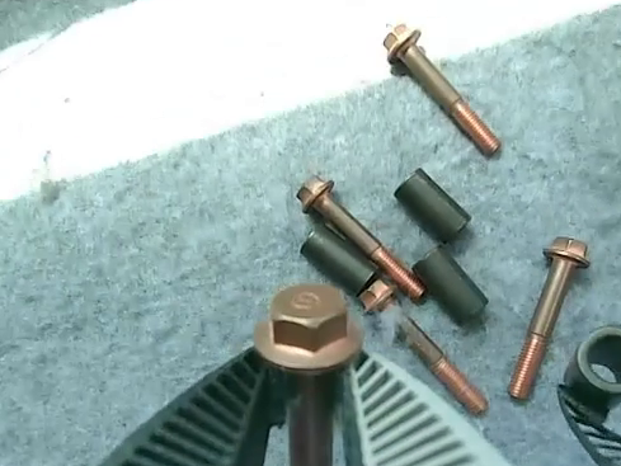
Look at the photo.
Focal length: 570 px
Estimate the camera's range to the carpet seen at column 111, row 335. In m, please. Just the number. 0.280
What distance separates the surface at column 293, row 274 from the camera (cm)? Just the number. 27.5
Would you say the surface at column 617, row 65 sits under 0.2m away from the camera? No.
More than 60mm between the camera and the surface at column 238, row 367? Yes.
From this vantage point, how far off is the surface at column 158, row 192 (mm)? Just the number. 290
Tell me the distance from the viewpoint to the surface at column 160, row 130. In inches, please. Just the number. 11.6
